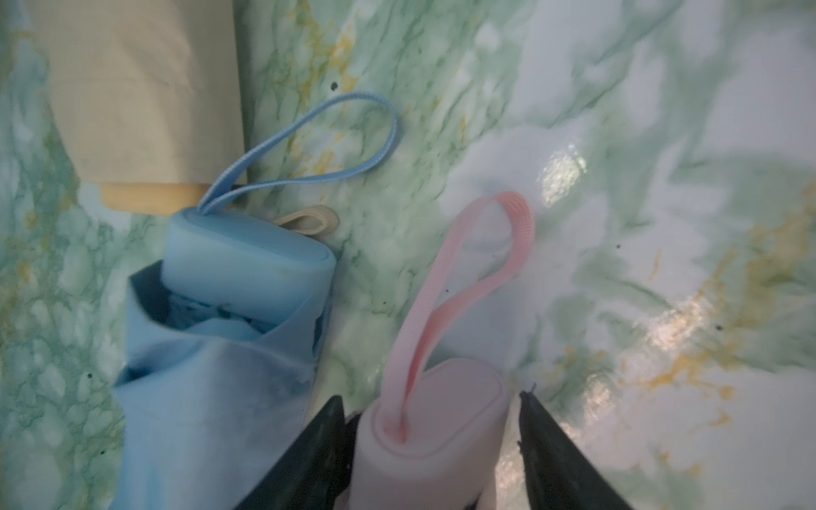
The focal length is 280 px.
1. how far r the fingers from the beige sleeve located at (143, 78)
It measures 135 millimetres.
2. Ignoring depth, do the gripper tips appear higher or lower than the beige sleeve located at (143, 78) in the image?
In the image, the gripper tips appear lower than the beige sleeve located at (143, 78).
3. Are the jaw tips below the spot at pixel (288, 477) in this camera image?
No.
